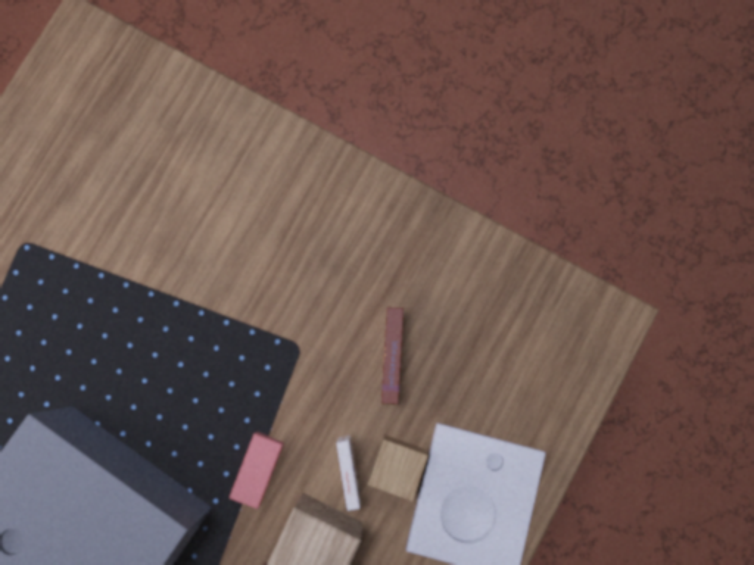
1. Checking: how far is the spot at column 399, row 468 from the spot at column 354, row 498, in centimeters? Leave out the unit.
4.3
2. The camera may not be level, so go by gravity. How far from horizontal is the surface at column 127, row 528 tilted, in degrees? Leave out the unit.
0
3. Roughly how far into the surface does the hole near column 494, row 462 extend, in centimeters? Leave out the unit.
0.9
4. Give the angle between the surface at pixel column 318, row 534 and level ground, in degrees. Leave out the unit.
0
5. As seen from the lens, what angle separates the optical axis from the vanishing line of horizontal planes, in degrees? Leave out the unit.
83
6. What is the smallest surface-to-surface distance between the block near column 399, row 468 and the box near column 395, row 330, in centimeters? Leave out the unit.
2.8
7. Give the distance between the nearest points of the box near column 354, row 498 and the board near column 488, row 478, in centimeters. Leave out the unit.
4.6
